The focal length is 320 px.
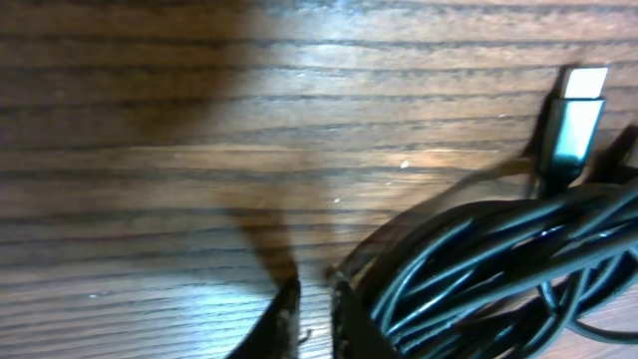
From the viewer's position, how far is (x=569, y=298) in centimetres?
11.1

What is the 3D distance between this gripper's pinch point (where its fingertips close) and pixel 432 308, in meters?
0.035

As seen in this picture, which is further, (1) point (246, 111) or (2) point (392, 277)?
(2) point (392, 277)

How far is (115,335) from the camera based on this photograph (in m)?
0.084

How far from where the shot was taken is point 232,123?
0.209 feet

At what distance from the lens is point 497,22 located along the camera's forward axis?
2.74 inches

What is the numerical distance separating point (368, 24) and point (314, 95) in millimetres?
17

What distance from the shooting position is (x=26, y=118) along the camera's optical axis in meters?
0.053

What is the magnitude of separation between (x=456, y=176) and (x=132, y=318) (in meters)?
0.095

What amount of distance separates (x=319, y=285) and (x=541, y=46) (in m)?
0.086

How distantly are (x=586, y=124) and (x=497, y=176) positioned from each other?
2.6 centimetres

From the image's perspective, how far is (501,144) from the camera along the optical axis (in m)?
0.090

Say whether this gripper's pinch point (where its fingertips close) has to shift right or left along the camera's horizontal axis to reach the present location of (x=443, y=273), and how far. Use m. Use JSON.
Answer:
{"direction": "right", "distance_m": 0.035}

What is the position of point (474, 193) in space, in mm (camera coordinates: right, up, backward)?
(47, -4, -98)

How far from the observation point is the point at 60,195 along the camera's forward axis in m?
0.061

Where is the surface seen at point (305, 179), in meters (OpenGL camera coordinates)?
(-0.003, 0.000, -0.076)

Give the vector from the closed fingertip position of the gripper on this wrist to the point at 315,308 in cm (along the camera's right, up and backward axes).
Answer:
(-0.1, -0.8, -0.9)

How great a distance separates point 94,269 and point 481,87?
99mm

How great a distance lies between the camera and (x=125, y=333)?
85mm

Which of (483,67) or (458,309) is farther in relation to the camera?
(458,309)

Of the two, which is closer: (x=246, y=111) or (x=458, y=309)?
(x=246, y=111)

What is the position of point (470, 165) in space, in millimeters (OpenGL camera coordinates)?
(42, 4, -91)

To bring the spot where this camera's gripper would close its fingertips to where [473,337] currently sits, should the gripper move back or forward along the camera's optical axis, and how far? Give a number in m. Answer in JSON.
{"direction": "forward", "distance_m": 0.025}

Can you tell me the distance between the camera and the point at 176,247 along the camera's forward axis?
7.5cm
